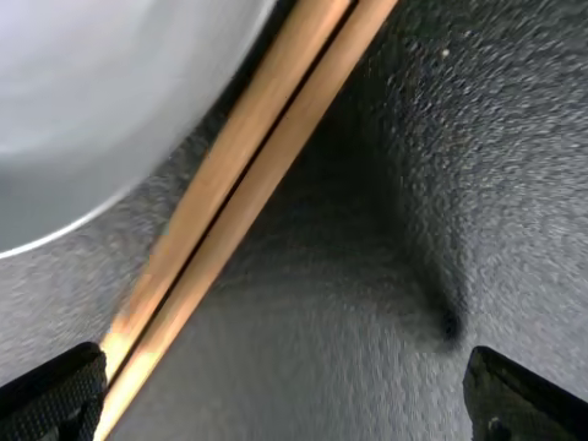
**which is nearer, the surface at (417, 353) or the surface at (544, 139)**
surface at (544, 139)

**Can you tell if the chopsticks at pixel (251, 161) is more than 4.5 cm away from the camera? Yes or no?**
Yes.

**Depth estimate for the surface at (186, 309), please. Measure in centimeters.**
10.2

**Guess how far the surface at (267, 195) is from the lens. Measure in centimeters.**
8.8

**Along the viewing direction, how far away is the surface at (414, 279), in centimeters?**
9.7

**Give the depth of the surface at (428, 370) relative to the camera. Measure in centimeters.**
10.9

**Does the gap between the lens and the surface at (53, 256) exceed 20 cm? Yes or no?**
No.

